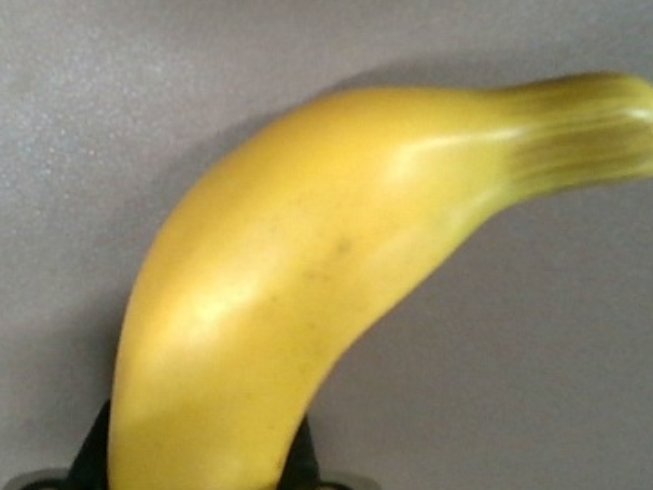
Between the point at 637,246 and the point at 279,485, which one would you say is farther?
the point at 637,246

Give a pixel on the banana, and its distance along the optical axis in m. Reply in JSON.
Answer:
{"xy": [293, 284], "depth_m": 0.118}

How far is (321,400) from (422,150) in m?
0.064

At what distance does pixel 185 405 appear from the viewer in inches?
4.66

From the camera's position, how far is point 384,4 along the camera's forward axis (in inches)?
5.26

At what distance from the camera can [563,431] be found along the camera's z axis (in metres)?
0.164

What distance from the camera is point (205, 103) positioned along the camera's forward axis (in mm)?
136

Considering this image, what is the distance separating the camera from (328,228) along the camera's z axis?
0.385 ft

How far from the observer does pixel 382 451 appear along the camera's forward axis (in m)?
0.162

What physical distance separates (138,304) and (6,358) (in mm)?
47

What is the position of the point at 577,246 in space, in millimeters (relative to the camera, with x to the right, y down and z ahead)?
(51, 0, 151)

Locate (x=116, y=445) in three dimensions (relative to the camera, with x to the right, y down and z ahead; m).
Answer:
(-0.038, 0.036, 0.125)

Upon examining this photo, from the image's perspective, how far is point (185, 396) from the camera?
11.8 centimetres

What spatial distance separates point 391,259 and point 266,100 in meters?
0.041

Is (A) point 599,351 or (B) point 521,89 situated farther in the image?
(A) point 599,351

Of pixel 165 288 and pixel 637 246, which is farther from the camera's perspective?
pixel 637 246

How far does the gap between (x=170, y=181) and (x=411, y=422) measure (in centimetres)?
7.5

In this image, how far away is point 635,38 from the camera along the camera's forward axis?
0.139 meters
